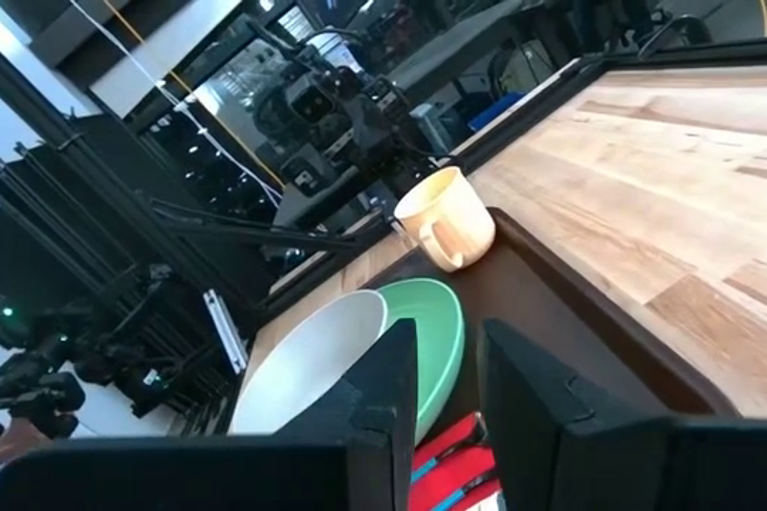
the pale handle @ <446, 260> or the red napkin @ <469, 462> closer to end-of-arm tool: the red napkin
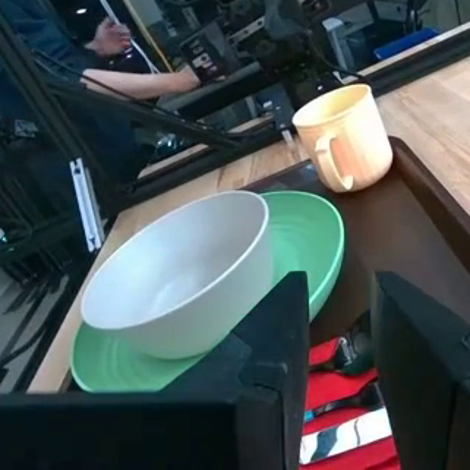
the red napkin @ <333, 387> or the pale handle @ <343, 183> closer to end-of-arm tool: the red napkin
